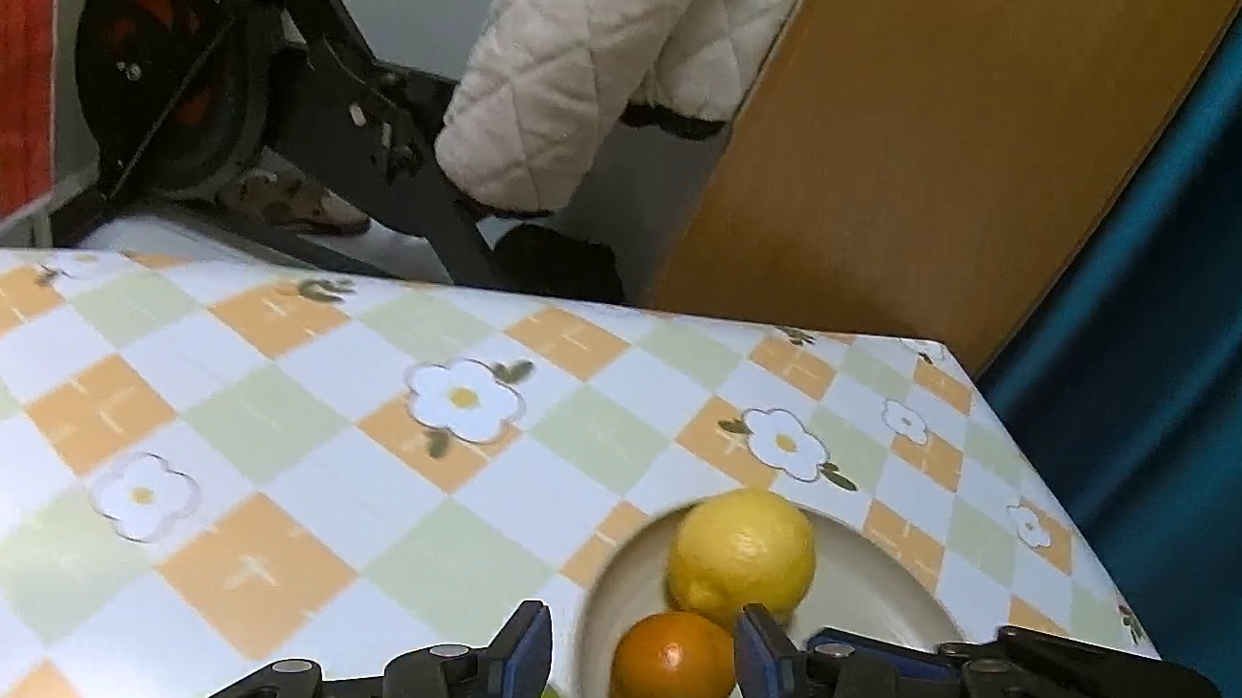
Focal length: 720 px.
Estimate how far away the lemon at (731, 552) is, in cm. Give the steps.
Actual span ≈ 5.6 cm
Edge pixels: (679, 527), (807, 589)
Span in pixels = sqrt((807 - 679)^2 + (589 - 527)^2) = 142 px
Distance = focal length * actual span / span in pixels = 720 * 5.6 / 142 = 28.4 cm
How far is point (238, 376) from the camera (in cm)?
28.9
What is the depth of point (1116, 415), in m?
0.56
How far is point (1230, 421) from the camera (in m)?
0.45
